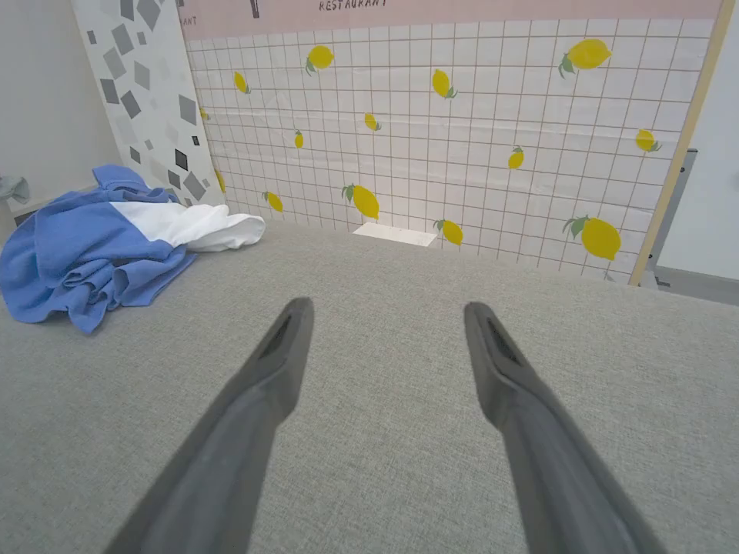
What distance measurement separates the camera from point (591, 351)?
0.927 feet

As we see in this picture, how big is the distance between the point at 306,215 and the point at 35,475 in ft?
3.240

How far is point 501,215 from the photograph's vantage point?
88.2 cm

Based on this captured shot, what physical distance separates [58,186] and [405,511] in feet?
6.145

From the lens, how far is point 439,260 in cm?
42.3

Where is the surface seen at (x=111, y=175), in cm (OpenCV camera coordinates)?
(-32.3, -12.8, 47.4)

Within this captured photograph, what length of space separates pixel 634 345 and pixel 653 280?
2.517ft

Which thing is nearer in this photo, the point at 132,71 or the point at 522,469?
the point at 522,469

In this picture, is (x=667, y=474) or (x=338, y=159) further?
(x=338, y=159)

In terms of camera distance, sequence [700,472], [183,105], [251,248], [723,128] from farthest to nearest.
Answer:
[183,105]
[723,128]
[251,248]
[700,472]

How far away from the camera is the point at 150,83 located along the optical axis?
119.5 cm

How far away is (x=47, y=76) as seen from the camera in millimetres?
1301

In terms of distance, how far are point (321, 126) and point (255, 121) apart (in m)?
0.227

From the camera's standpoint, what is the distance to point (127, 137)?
4.533 ft

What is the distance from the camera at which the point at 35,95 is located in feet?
4.282

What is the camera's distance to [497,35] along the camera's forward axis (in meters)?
0.720

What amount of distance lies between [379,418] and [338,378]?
0.148 feet

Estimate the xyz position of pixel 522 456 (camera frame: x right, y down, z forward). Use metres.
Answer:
(0.028, 0.033, 0.068)

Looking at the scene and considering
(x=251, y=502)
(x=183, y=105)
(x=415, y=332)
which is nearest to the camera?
(x=251, y=502)

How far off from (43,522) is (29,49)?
1690 millimetres

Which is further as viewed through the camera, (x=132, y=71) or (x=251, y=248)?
(x=132, y=71)

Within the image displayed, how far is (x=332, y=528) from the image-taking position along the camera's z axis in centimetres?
19.2

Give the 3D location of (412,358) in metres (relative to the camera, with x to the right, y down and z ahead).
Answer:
(0.033, 0.061, 0.284)
